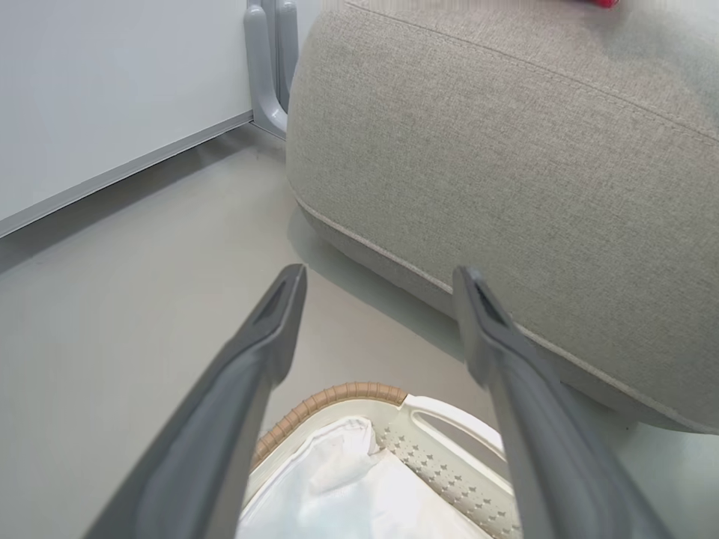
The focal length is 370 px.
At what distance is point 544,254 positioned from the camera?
292 millimetres

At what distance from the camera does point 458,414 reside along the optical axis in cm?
24.1

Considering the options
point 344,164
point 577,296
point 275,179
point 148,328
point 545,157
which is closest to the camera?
point 545,157

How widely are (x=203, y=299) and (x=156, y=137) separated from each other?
249mm

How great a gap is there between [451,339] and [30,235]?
0.583 m

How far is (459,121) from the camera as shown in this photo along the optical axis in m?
0.275

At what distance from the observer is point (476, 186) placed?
291 mm

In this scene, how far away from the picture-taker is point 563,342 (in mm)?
335

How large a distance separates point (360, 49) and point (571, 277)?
0.258 m

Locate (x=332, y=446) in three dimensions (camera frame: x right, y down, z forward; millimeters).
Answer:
(-20, 134, 278)

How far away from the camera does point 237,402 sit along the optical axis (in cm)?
6.8

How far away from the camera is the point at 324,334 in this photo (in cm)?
44.9

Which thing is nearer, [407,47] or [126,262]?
[407,47]

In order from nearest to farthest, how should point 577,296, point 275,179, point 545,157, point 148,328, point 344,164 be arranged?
point 545,157 < point 577,296 < point 344,164 < point 148,328 < point 275,179

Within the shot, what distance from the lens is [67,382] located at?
37.3cm

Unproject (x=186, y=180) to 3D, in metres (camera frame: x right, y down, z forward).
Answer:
(-0.286, -0.149, 0.601)

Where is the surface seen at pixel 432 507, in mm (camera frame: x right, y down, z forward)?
(59, 192, 292)

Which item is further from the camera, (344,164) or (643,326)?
(344,164)

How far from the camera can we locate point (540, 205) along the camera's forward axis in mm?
272

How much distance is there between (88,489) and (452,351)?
393 millimetres

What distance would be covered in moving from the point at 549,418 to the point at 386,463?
0.276 meters

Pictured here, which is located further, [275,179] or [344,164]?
[275,179]

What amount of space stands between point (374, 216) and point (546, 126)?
0.175 meters
